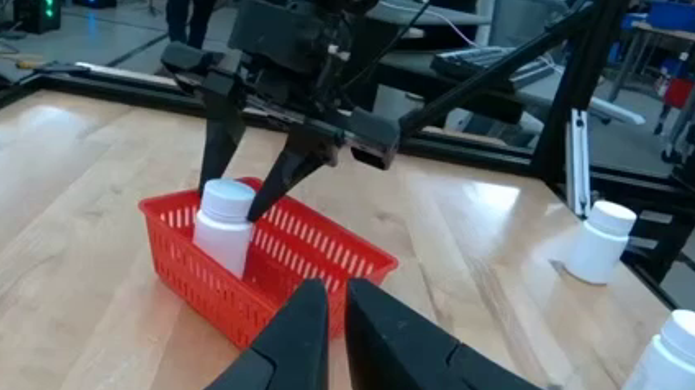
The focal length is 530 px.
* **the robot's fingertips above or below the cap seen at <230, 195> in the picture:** below
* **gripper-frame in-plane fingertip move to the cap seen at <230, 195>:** 0.05 meters left / 0.07 meters down
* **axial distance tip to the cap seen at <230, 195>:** 0.25 meters
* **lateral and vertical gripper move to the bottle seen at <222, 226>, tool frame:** 0.05 meters left / 0.08 meters down
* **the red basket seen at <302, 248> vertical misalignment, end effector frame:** 0.12 meters down
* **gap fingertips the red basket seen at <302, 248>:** 0.30 meters
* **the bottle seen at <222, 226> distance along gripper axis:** 0.24 meters
